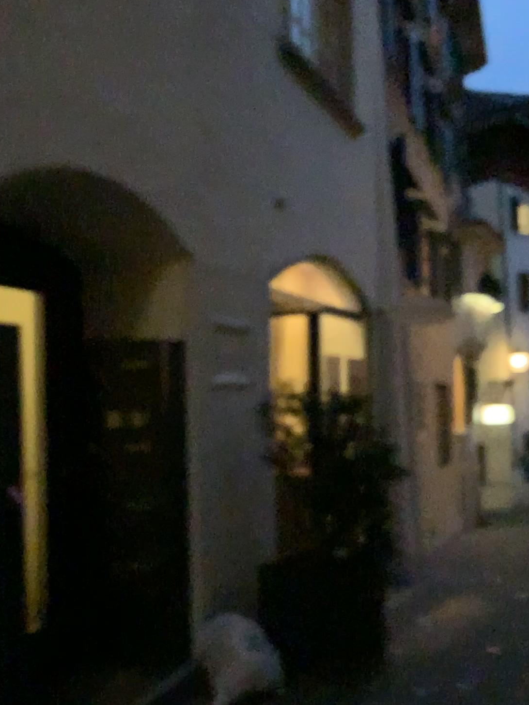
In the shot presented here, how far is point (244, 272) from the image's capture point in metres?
4.65

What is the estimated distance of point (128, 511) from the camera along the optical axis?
4.07 meters

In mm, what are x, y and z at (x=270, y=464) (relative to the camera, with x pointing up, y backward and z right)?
(-657, -4664, 31)

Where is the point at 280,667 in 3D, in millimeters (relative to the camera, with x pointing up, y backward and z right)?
(-1612, -4041, 83)

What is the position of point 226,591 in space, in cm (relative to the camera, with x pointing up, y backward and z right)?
(-132, -436, -21)

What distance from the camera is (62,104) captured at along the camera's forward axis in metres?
3.11

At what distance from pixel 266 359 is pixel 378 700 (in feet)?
6.38

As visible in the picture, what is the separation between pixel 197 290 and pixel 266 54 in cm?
175

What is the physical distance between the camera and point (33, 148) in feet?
9.67

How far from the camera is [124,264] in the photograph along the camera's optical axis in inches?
168

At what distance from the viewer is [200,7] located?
423 cm

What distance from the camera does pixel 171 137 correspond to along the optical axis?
12.9ft

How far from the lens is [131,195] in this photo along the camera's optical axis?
365cm

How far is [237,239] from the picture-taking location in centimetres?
459
